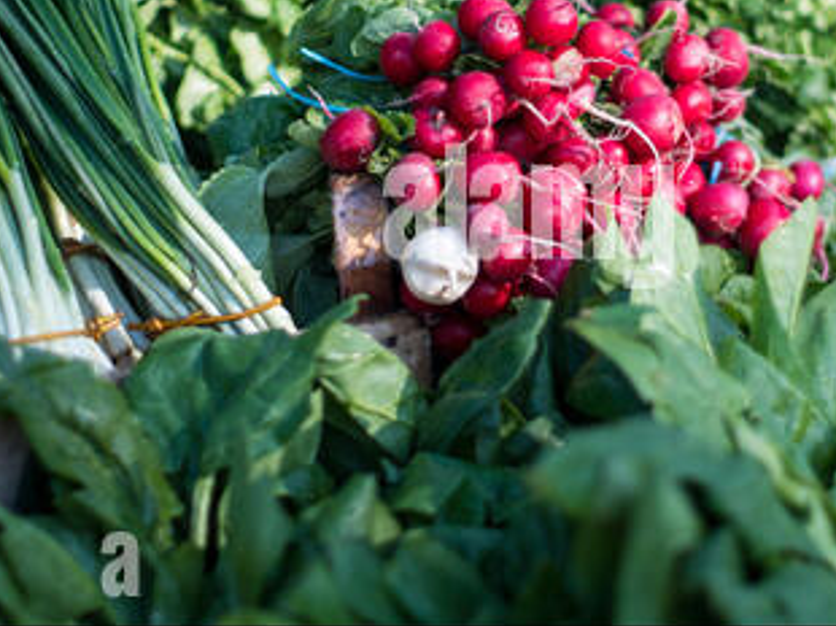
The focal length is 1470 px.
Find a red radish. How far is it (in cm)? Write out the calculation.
Position in the image: (556, 203)
Endpoints: (551, 168), (559, 238)
Apparent size = √((559 − 551)² + (238 − 168)²) = 70 px
Real size ≈ 3.0 cm
Depth = focal length × real size ÷ apparent size = 1470 × 3.0 ÷ 70 = 63.0 cm
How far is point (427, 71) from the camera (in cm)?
65.7
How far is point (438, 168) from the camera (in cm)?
63.0
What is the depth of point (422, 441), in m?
0.55
